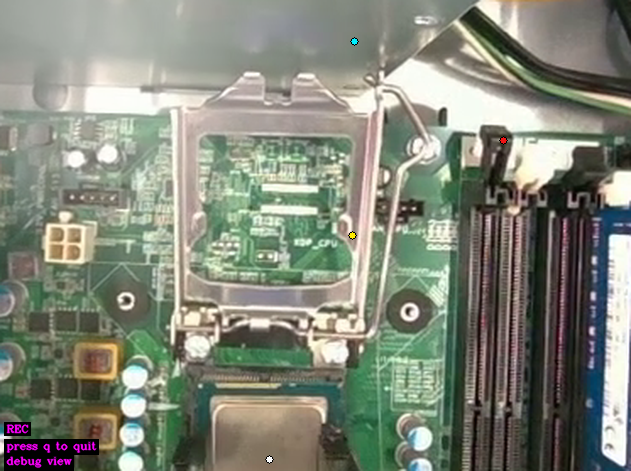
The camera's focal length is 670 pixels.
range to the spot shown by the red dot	17.1 centimetres
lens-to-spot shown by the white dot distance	17.2 centimetres
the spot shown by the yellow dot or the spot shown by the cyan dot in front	the spot shown by the cyan dot
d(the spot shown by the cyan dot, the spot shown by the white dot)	10.6 centimetres
